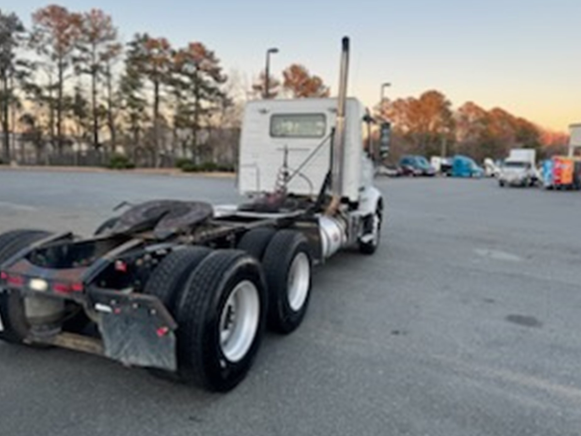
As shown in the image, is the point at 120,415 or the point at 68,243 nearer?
the point at 120,415

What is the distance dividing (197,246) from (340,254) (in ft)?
14.2

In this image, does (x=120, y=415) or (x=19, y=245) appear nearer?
(x=120, y=415)

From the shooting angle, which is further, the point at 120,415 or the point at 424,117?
the point at 424,117

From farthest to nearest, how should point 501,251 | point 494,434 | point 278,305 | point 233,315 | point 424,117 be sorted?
1. point 424,117
2. point 501,251
3. point 278,305
4. point 233,315
5. point 494,434

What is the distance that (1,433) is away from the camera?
2620mm

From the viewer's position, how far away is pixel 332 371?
3473 mm

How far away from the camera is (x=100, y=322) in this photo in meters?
2.76

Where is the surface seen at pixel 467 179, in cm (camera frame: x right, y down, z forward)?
(1717, -371, 4249)

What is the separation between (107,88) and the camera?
4629cm

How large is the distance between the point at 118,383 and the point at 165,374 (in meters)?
0.62

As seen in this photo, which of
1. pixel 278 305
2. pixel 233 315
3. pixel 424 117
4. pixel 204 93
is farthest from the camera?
pixel 424 117

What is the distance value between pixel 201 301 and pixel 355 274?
13.1 ft

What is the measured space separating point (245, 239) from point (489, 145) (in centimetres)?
8044

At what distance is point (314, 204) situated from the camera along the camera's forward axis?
652 centimetres

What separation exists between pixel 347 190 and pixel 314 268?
1287 mm

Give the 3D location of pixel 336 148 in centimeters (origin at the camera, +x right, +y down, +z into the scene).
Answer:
(68, -103, 653)

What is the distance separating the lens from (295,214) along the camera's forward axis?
5.58 meters

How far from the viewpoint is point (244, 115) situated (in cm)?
750

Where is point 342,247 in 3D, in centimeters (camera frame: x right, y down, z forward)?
(94, 53, 793)

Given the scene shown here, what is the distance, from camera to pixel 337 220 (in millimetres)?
6426

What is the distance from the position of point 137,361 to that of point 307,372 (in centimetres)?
133

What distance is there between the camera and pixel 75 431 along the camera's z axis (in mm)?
2657
